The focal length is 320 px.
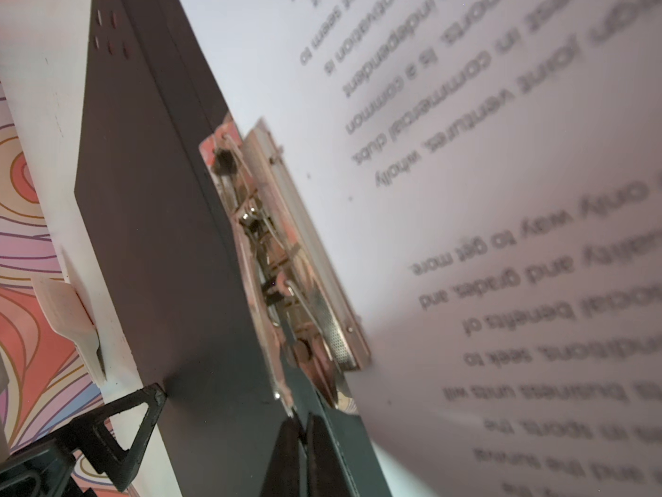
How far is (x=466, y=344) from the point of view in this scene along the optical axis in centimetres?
6.9

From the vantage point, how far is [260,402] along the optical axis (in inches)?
5.16

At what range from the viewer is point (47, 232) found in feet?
1.73

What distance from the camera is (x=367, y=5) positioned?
0.06 m

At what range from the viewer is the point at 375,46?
2.49 inches

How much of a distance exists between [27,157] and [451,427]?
63.7 centimetres

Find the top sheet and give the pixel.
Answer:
[550, 217]

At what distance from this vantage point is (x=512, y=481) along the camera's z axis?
70 mm

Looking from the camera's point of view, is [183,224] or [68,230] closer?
[183,224]

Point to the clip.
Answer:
(286,265)

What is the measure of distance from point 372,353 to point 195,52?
103 mm

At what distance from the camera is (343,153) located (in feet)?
0.24

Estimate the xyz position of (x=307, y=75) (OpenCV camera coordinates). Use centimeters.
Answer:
(-0.6, -3.8, 7.4)

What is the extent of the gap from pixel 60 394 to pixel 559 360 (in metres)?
0.74

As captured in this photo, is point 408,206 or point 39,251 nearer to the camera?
point 408,206

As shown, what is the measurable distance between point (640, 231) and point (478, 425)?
0.05m

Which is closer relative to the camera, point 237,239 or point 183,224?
point 237,239

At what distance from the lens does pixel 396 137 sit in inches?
2.56

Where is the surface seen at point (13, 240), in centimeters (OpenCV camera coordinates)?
(-54.8, -1.4, 49.3)
